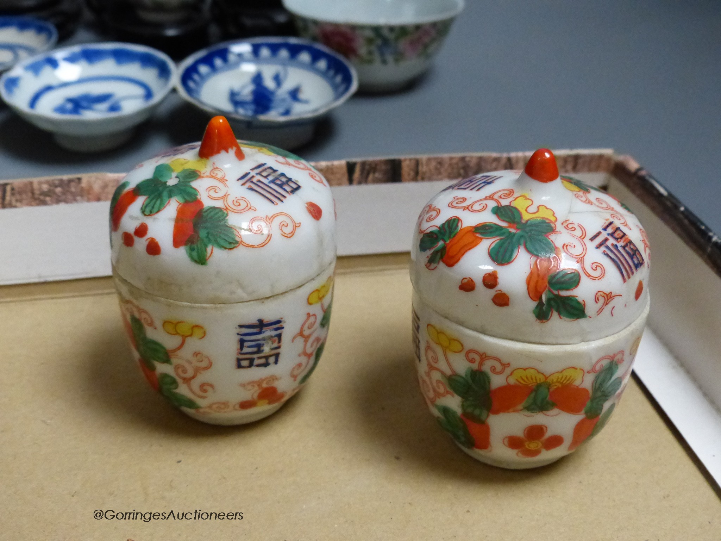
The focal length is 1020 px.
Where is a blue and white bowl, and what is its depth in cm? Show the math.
Pixel: (268, 86)
Endpoints: (179, 82), (355, 91)
Span in pixels = sqrt((355 - 179)**2 + (91 - 82)**2) = 176 px
Physical span ~ 8.0 cm
Distance = focal length * physical span / span in pixels = 1020 * 8.0 / 176 = 46.4 cm
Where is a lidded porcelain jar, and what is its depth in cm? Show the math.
Pixel: (526, 311)
Endpoints: (515, 467), (538, 151)
Span in pixels = sqrt((538 - 515)**2 + (467 - 151)**2) = 317 px
Physical span ~ 9.0 cm
Distance = focal length * physical span / span in pixels = 1020 * 9.0 / 317 = 29.0 cm
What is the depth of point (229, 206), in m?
0.297
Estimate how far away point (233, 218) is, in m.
0.295
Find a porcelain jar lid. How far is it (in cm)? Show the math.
Pixel: (532, 257)
Endpoints: (415, 239), (647, 274)
Span in pixels = sqrt((647 - 415)**2 + (274 - 239)**2) = 235 px
Physical span ~ 6.6 cm
Distance = focal length * physical span / span in pixels = 1020 * 6.6 / 235 = 28.6 cm
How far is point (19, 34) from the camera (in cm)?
50.7
